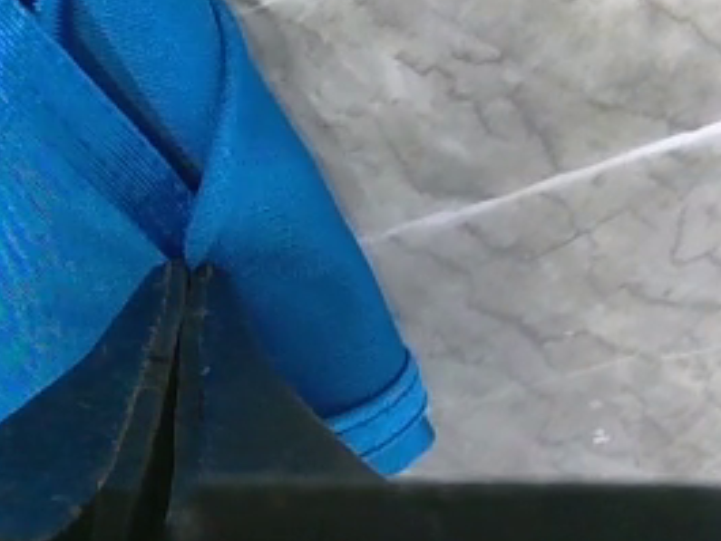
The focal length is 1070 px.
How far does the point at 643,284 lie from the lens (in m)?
0.170

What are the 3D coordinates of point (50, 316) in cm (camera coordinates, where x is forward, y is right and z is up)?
(15.2, -4.5, -0.7)

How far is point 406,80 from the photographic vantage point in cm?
14.8

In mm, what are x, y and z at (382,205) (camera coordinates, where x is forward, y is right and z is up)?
(157, 3, 10)

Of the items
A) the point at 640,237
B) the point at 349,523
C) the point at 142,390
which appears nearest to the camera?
the point at 349,523

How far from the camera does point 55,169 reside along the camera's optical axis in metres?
0.140

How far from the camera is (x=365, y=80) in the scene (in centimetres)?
14.7

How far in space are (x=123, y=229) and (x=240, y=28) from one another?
0.105 feet

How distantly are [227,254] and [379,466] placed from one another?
0.048 m

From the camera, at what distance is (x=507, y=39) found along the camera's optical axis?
147 mm

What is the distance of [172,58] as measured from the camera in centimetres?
13.7

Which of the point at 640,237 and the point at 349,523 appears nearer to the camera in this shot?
the point at 349,523

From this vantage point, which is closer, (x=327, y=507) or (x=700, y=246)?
(x=327, y=507)

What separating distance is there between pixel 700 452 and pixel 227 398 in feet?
0.382

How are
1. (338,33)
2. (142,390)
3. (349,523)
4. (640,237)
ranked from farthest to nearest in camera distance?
(640,237), (338,33), (142,390), (349,523)

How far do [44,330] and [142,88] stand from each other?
1.58 inches

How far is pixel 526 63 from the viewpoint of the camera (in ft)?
0.489

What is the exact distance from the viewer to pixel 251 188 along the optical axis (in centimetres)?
14.5

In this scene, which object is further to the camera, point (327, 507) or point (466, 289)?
point (466, 289)

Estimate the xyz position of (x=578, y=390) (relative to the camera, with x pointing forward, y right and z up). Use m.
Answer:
(0.179, 0.034, -0.019)

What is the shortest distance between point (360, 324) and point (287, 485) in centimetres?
12.6

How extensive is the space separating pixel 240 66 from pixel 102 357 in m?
0.049

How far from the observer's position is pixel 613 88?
153mm
